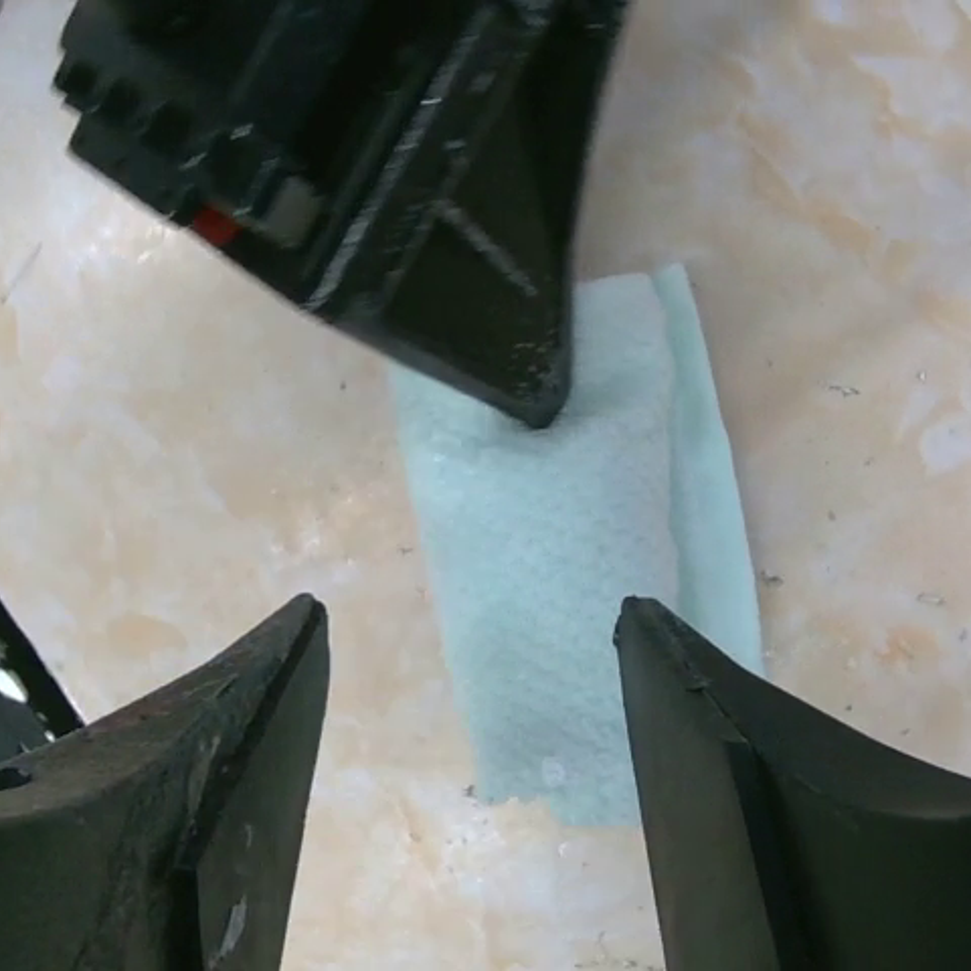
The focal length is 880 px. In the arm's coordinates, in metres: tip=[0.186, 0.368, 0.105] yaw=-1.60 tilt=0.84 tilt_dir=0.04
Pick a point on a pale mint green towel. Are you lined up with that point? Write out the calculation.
Pale mint green towel: pixel (581, 516)
Spot straight below the gripper: (503, 565)
Error right in the picture ≈ 0.019 m
Error up in the picture ≈ 0.013 m
Picture right, in the arm's axes = (cos(yaw), sin(yaw)) = (cos(-1.60), sin(-1.60)) = (-0.029, -1.000)
Picture up, in the arm's axes = (-sin(yaw), cos(yaw)) = (1.000, -0.029)
Move = error right · picture right + error up · picture up = 0.019 · (-0.029, -1.000) + 0.013 · (1.000, -0.029) = (0.012, -0.019) m
Target = tip + move = (0.186, 0.368) + (0.012, -0.019) = (0.198, 0.349) m
Distance to move = √(0.012² + (-0.019)²) = 0.022 m
Lined up (within 0.02 m)? 0.022 ≥ 0.02, so no
